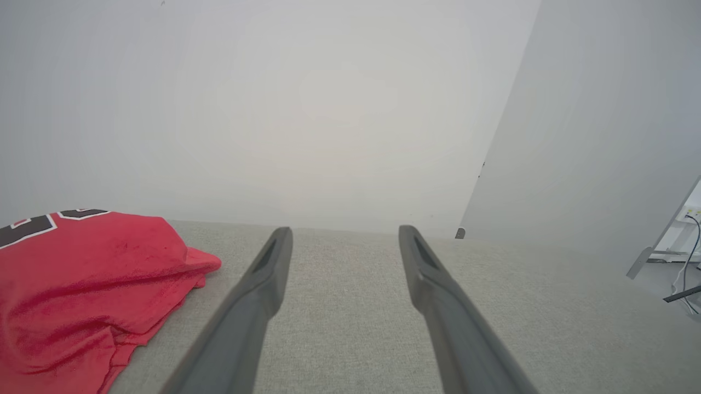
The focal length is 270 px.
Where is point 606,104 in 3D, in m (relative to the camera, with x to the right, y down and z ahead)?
(0.785, -0.257, 0.784)

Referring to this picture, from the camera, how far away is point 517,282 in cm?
37.5

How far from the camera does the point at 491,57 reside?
62.0 cm

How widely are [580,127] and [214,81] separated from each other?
3.366 feet

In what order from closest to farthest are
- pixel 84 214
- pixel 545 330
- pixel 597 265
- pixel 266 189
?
1. pixel 84 214
2. pixel 545 330
3. pixel 597 265
4. pixel 266 189

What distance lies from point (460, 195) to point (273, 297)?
0.77 m

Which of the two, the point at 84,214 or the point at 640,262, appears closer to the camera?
the point at 84,214

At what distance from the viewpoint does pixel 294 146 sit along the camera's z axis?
0.64 m

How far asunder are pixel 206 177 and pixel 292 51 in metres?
0.35

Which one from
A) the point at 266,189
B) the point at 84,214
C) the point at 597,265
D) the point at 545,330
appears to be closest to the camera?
the point at 84,214

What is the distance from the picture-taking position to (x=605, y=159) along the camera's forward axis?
86.6 cm

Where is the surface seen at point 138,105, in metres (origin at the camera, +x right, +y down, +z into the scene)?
(-0.439, -0.175, 0.554)

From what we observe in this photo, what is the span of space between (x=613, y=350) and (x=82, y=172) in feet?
3.21

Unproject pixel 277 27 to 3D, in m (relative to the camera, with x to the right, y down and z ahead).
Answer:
(-0.140, -0.321, 0.532)

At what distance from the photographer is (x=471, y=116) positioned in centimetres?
67.4

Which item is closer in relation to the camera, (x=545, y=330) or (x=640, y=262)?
(x=545, y=330)

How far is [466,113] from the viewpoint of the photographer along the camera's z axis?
2.193 ft

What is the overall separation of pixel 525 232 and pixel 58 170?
1.36m

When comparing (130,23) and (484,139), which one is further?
(484,139)

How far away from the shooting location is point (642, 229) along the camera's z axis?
1019mm

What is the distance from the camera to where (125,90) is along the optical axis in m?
0.54

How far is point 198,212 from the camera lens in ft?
2.21

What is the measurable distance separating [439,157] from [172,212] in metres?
0.69
